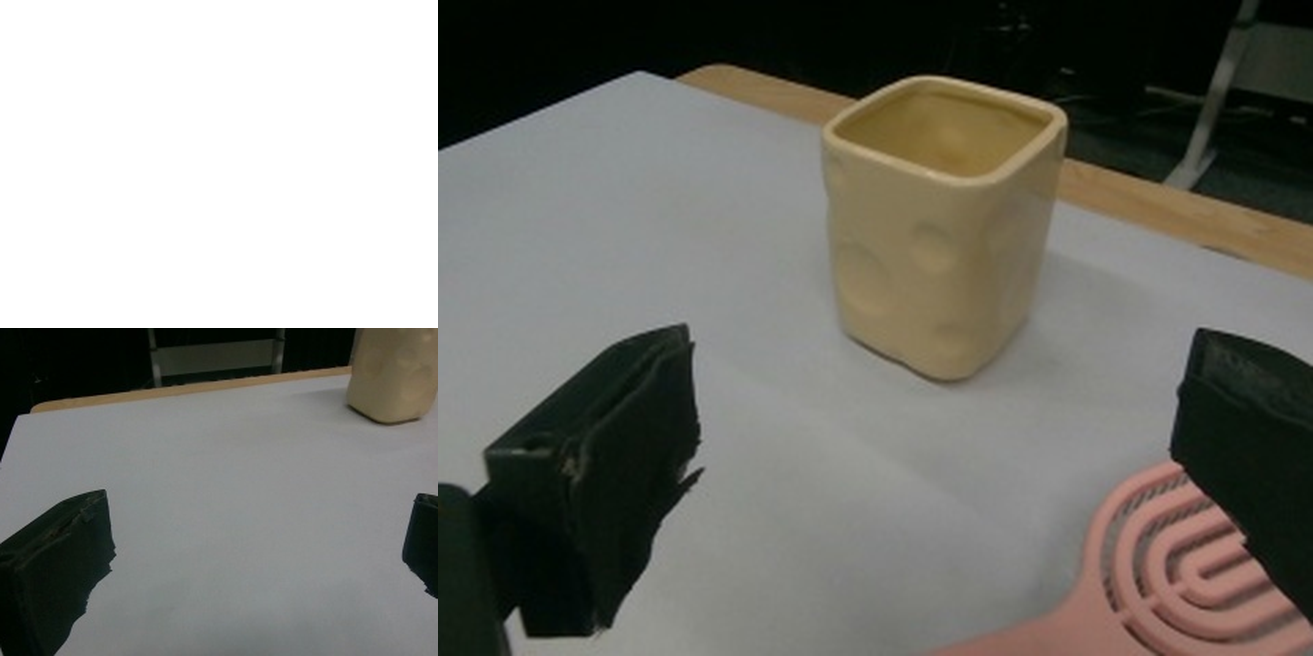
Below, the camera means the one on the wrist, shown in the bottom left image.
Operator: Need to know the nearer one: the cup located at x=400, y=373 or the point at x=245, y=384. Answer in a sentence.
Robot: Between the cup located at x=400, y=373 and the point at x=245, y=384, the one that comes first in depth is the cup located at x=400, y=373.
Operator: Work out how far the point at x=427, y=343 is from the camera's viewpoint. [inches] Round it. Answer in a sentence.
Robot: From where the picture was taken, the point at x=427, y=343 is about 11 in away.
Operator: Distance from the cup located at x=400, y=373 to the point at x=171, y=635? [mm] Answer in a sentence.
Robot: Measured point to point, the point at x=171, y=635 and the cup located at x=400, y=373 are 334 mm apart.
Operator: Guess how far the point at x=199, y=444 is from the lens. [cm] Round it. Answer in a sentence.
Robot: The point at x=199, y=444 has a depth from the camera of 31 cm.
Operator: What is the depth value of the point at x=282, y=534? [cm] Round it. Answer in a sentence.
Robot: The point at x=282, y=534 appears at a camera distance of 21 cm.
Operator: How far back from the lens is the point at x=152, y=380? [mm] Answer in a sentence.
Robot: Along the camera's viewing axis, the point at x=152, y=380 is 1676 mm out.
